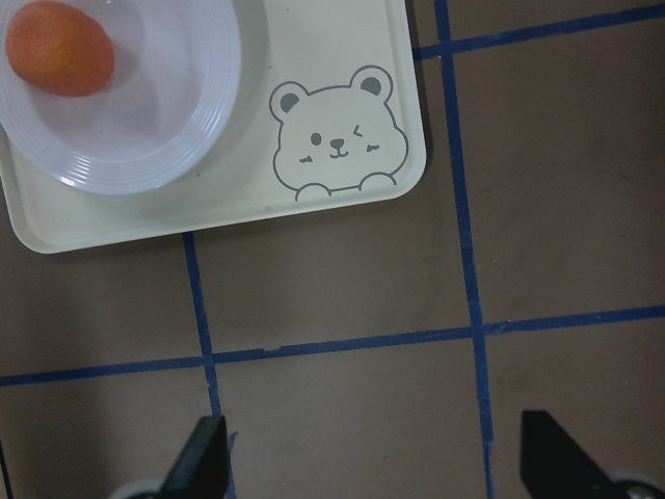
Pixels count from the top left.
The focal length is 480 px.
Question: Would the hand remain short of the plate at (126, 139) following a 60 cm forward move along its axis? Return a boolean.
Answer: False

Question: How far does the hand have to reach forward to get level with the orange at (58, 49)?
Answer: Roughly 8.7 in ahead of the tips.

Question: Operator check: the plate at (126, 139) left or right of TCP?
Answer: Should be left.

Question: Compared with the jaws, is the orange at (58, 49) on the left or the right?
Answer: Left, judging by the image.

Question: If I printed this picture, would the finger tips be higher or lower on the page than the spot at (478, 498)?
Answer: In the picture, the finger tips appear higher than the spot at (478, 498).

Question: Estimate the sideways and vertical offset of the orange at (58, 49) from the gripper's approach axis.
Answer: Go 8.6 in to the left and 7.3 in up.

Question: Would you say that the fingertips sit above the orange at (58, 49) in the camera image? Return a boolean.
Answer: False.

